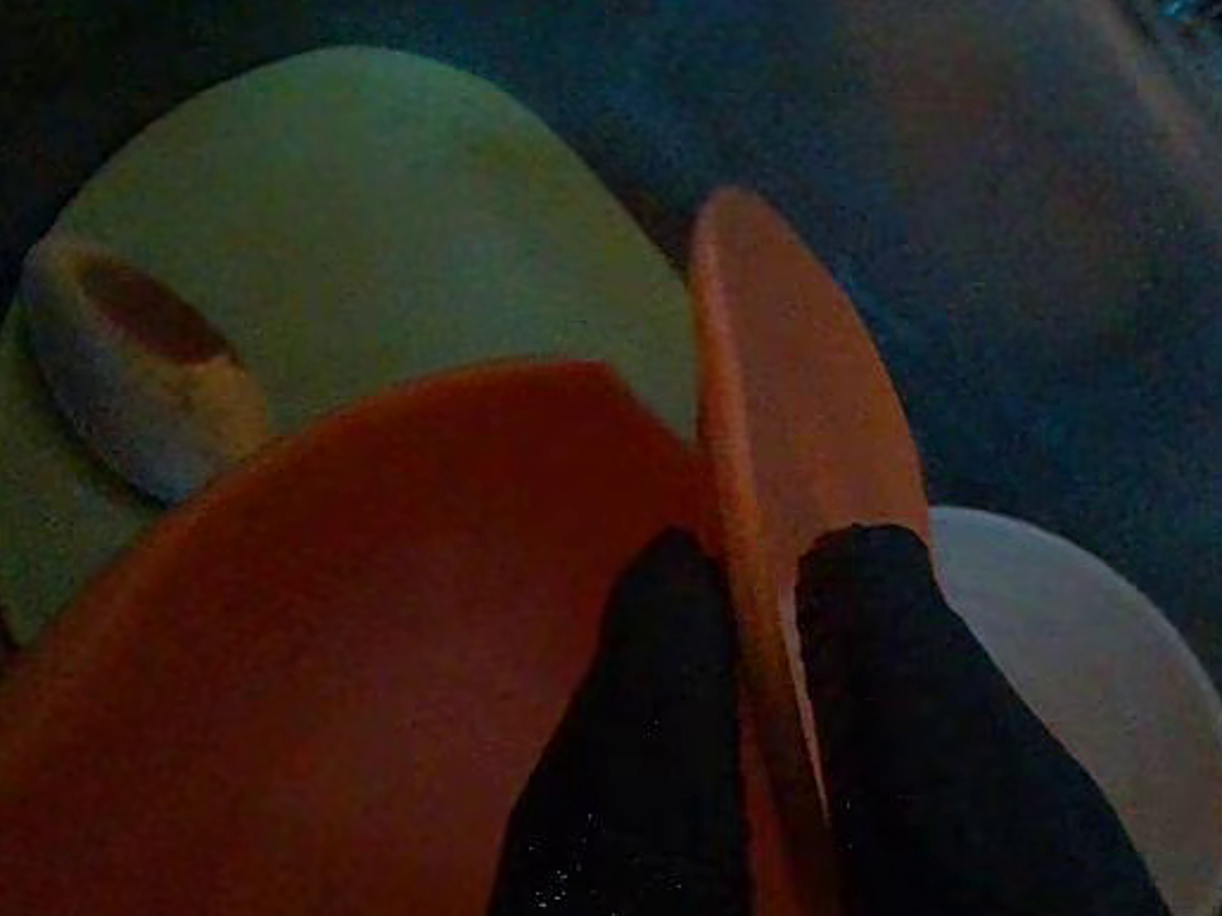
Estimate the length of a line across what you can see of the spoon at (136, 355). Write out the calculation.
Physical size ~ 3.5 cm
Opposite edges: (65, 415), (193, 308)
Size in the image = sqrt((193 - 65)**2 + (415 - 308)**2) = 167 px
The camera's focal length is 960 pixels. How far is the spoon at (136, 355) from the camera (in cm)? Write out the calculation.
Distance from the camera = focal length * physical size / size in the image = 960 * 3.5 / 167 = 20.1 cm
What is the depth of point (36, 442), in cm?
18.7
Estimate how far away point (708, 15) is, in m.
0.258
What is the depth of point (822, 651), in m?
0.084
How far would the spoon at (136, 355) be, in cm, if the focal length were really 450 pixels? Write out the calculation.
Distance from the camera = focal length * physical size / size in the image = 450 * 3.5 / 167 = 9.4 cm
